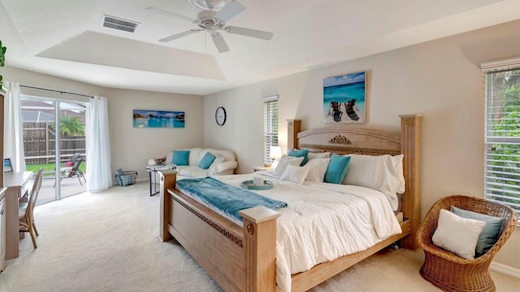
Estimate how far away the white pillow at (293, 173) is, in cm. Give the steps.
Opposite edges: (284, 171), (307, 176)
Physical size ≈ 31.6 cm
Size in pixels = sqrt((307 - 284)^2 + (176 - 171)^2) = 24 px
Focal length ≈ 260 px
Distance = focal length * physical size / size in pixels = 260 * 31.6 / 24 = 342.3 cm
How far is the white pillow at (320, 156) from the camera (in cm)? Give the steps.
Opposite edges: (308, 155), (330, 155)
Physical size ≈ 34.0 cm
Size in pixels = 330 - 308 = 22 px
Distance = focal length * physical size / size in pixels = 260 * 34.0 / 22 = 401.8 cm
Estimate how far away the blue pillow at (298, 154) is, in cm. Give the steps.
Opposite edges: (287, 154), (308, 154)
Physical size ≈ 33.3 cm
Size in pixels = 308 - 287 = 21 px
Distance = focal length * physical size / size in pixels = 260 * 33.3 / 21 = 412.3 cm
